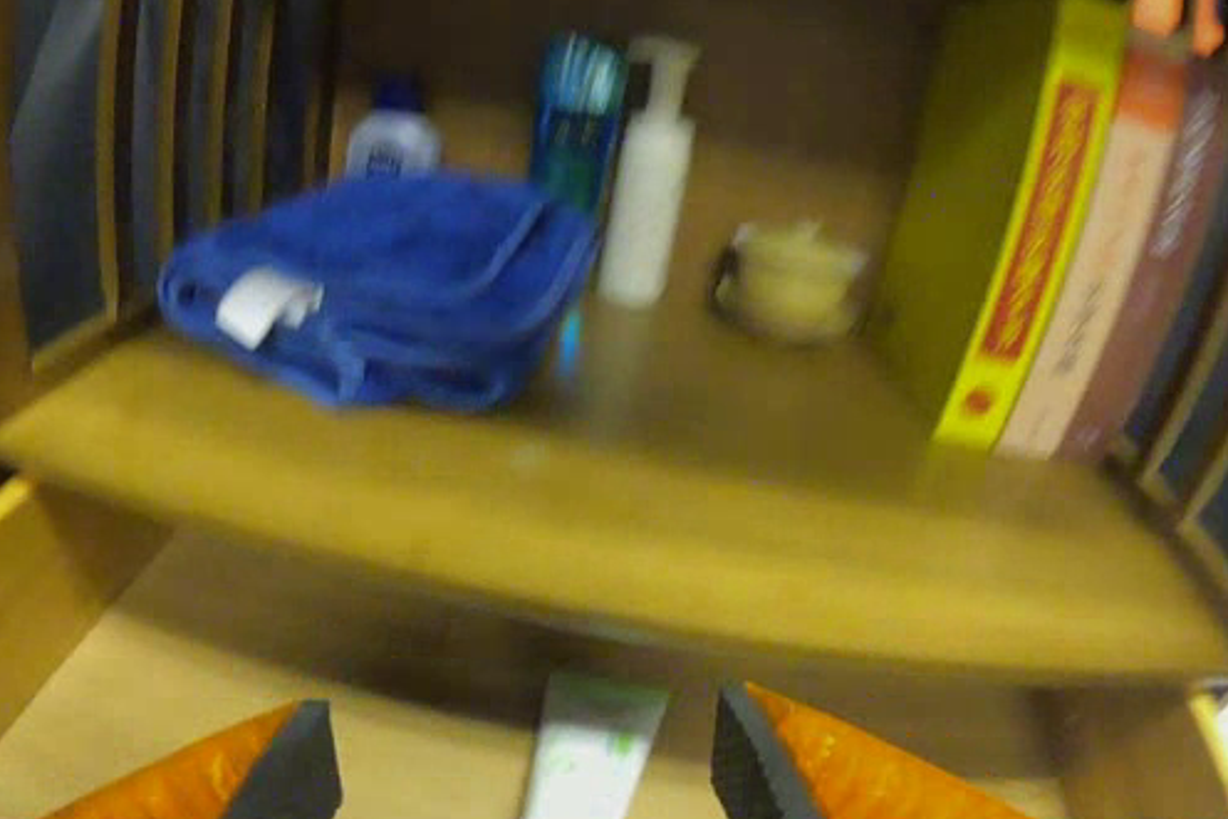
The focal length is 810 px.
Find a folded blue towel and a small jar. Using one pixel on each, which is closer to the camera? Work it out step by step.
Folded blue towel: at (384, 285), depth: about 35.2 cm
Small jar: at (791, 278), depth: about 46.8 cm
Comparison: 35.2 < 46.8
Answer: folded blue towel
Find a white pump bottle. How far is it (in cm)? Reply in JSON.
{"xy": [647, 176], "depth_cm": 48.2}
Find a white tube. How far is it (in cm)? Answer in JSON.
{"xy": [583, 793], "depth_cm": 28.1}
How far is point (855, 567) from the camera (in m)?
0.285
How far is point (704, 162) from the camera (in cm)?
51.7
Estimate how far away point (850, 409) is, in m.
0.416
